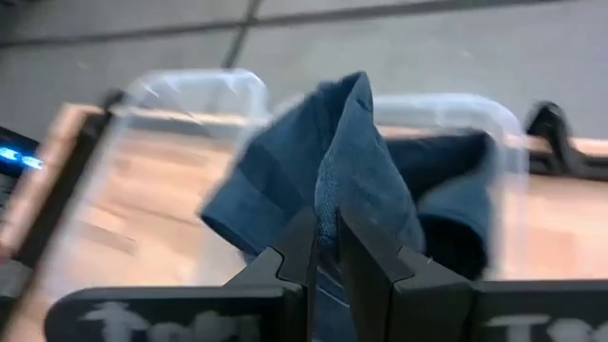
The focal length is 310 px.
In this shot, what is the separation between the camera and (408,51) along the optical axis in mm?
1415

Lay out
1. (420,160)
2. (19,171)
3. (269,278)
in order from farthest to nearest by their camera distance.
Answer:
(19,171)
(420,160)
(269,278)

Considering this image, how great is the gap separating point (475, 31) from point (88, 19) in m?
3.16

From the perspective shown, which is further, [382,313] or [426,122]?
[426,122]

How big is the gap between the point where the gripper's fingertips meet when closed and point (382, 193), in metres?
0.04

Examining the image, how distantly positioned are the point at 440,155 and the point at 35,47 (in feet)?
13.14

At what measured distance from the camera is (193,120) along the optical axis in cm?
51.8

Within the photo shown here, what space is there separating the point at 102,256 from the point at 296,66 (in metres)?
1.36

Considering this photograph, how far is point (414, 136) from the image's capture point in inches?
9.42

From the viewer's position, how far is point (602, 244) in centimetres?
27.3

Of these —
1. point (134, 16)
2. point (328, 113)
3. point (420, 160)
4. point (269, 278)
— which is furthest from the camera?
point (134, 16)

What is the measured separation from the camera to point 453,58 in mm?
1323

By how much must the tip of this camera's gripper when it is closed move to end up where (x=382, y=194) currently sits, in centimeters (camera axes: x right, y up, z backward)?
(2.4, 0.8, -2.8)

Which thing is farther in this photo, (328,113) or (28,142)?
(28,142)

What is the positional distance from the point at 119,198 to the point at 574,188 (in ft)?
2.05

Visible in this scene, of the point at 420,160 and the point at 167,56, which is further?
the point at 167,56

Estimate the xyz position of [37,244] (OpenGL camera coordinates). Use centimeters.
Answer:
(-46.7, -13.1, -53.3)

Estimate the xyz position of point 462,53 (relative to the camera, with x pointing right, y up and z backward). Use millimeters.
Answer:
(683, 502, -1318)

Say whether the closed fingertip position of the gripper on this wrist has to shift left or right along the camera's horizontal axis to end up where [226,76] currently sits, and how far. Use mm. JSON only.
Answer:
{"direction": "left", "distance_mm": 91}

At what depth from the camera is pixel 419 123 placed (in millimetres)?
242

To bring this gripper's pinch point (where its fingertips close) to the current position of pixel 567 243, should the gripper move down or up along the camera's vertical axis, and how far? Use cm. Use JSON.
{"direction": "down", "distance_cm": 5.0}

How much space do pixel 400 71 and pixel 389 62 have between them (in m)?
0.08

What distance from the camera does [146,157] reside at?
53.8cm

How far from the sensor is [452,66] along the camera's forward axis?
4.294 feet

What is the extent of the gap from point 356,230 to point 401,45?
5.100 feet

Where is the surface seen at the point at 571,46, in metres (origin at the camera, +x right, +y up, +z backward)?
(1.028, 0.476, -1.170)

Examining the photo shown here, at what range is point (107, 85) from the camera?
223.9 cm
